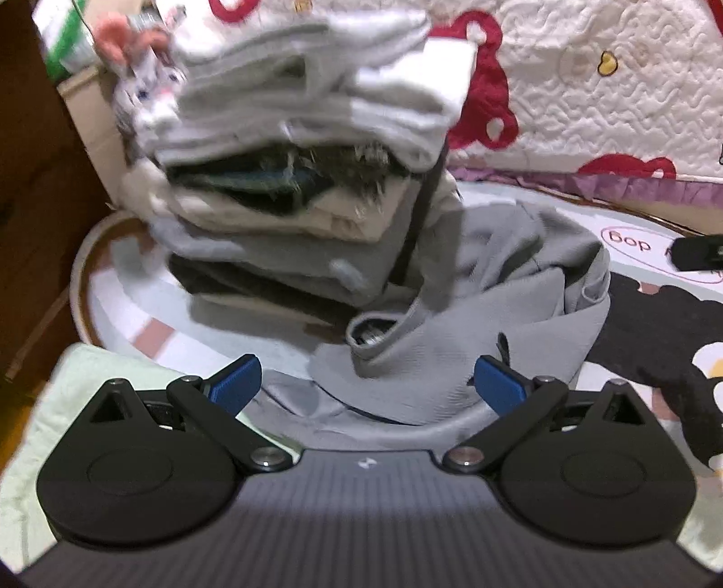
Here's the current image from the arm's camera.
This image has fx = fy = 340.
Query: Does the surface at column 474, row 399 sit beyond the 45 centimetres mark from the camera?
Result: nope
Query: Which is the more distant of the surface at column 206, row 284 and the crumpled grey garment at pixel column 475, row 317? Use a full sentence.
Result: Of the two, the surface at column 206, row 284 and the crumpled grey garment at pixel column 475, row 317, the farther is the surface at column 206, row 284.
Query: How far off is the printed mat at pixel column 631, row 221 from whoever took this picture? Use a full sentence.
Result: From the viewpoint of this photo, the printed mat at pixel column 631, row 221 is 44 centimetres away.
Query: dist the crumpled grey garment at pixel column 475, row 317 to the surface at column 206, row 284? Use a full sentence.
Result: The segment joining the crumpled grey garment at pixel column 475, row 317 and the surface at column 206, row 284 has a length of 32 centimetres.
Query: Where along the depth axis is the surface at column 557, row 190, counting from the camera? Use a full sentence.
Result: The camera sees the surface at column 557, row 190 at a depth of 50 centimetres.
